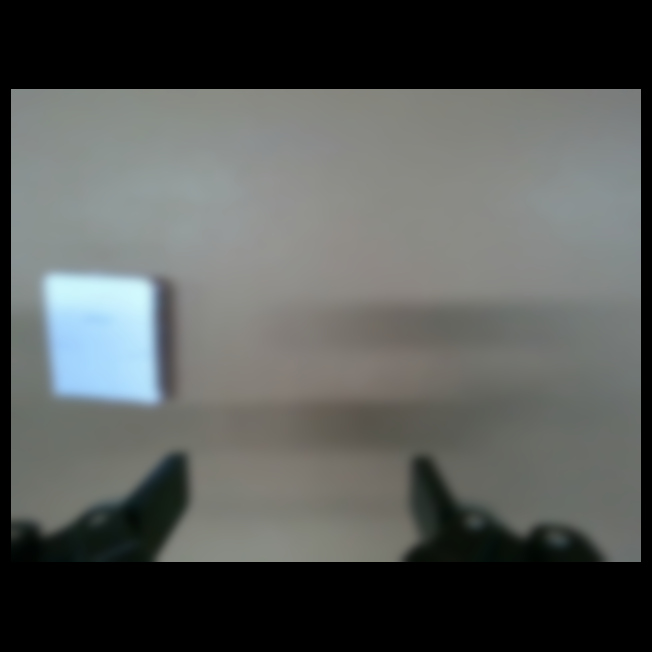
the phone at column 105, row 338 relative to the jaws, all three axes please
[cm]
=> 13.9 left, 4.1 up, 9.7 forward
